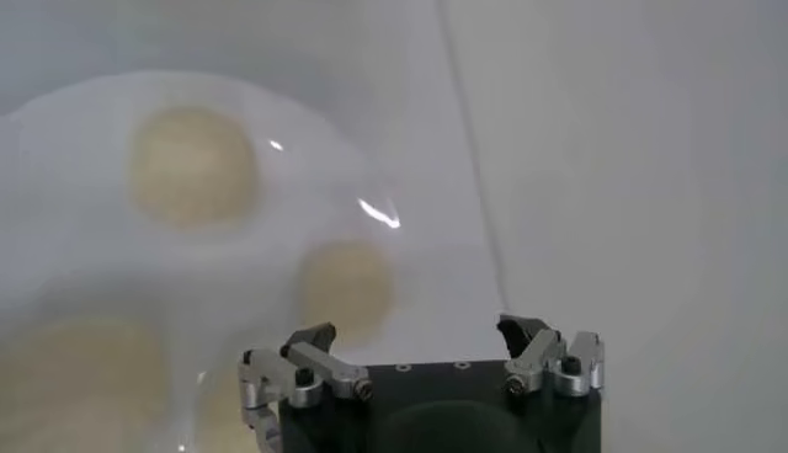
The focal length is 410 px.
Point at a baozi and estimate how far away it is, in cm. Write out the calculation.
Position in the image: (346, 283)
Edge pixels: (345, 243), (345, 342)
Size in the image = 342 - 243 = 99 px
Real size ≈ 8.7 cm
Distance from the camera = focal length · real size / size in the image = 410 · 8.7 / 99 = 36.0 cm
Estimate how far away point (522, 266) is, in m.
0.485
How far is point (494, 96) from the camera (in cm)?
49.9
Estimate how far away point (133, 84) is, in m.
0.259
